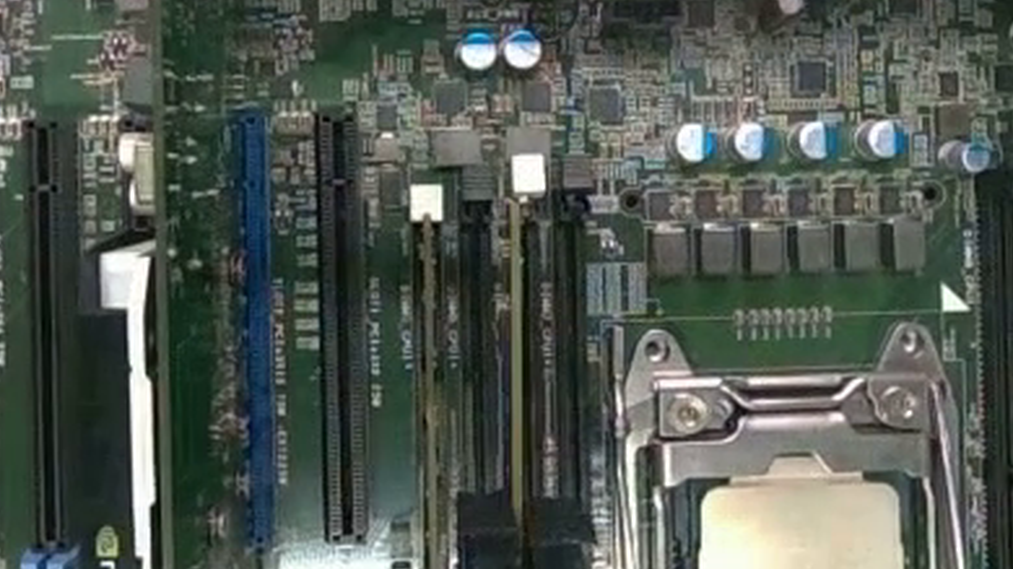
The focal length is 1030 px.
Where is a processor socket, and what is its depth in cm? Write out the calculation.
Pixel: (798, 513)
Edges: (622, 508), (965, 498)
Size in the image = √((965 − 622)² + (508 − 498)²) = 343 px
True size ≈ 7.6 cm
Depth = focal length × true size ÷ size in the image = 1030 × 7.6 ÷ 343 = 22.8 cm
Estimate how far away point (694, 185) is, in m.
0.224
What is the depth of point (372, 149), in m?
0.223
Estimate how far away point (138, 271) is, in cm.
15.6
